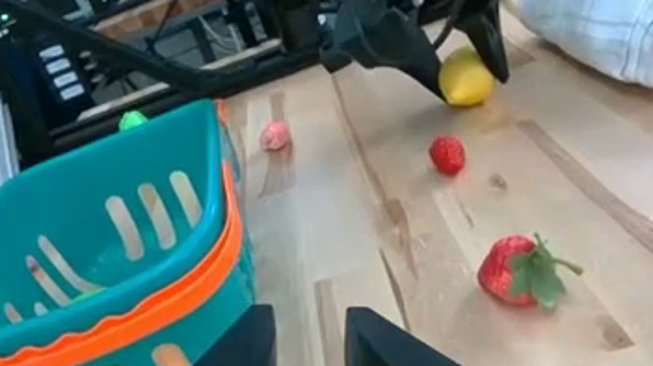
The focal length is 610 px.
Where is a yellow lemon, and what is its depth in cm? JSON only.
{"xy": [466, 78], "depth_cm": 46.6}
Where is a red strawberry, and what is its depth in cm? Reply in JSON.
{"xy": [445, 153], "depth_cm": 41.0}
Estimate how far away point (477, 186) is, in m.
0.392
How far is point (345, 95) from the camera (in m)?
0.606
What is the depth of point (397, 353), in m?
0.085
